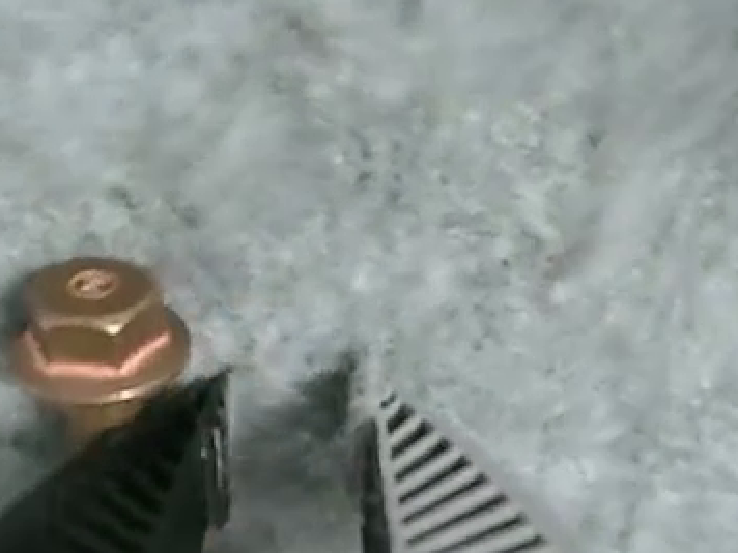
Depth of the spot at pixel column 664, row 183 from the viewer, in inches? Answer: 4.2 inches
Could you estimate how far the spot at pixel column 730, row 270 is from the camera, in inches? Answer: 4.5 inches
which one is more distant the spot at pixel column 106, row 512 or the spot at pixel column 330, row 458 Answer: the spot at pixel column 330, row 458
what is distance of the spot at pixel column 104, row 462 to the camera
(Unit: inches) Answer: 4.1 inches
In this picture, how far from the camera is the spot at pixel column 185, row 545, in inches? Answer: 4.2 inches
